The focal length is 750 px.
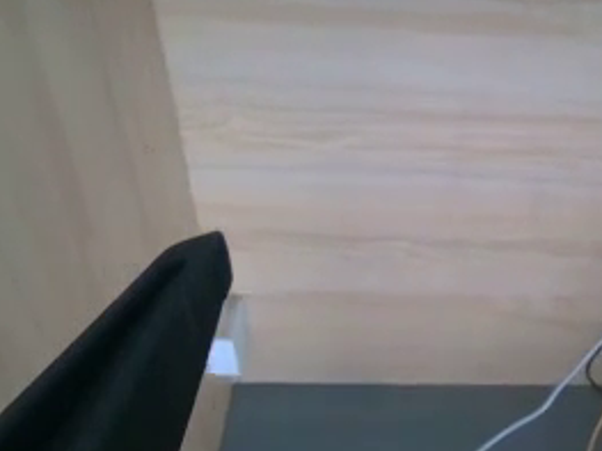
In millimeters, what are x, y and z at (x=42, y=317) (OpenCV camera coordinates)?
(-189, 72, 622)

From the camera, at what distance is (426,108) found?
880mm

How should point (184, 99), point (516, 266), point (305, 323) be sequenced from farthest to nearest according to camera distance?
point (305, 323)
point (516, 266)
point (184, 99)

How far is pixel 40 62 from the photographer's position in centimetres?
61.5

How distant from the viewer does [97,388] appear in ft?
0.33

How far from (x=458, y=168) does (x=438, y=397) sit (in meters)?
0.43

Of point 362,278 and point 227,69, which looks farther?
point 362,278

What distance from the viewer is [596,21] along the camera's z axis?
31.00 inches

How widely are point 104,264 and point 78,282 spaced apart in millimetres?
52

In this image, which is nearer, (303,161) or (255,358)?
(303,161)

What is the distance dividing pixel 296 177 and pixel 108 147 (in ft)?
0.93

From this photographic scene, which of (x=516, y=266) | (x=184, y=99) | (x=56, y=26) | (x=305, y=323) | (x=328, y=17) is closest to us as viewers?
(x=56, y=26)

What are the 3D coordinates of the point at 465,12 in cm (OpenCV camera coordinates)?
(17.4, -22.3, 80.2)

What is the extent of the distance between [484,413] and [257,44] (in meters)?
0.66

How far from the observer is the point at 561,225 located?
97.1 centimetres

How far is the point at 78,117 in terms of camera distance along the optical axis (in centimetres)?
67.6

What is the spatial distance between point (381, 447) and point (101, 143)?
652mm

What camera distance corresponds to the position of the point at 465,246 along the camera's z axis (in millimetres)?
1012

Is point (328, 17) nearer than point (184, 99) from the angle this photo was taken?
Yes

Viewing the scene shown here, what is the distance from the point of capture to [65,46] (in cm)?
65.0

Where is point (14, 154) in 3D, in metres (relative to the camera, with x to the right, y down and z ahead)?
(-0.192, -0.046, 0.586)

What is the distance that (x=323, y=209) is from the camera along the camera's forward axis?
39.05 inches

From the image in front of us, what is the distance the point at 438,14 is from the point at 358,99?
13.5cm
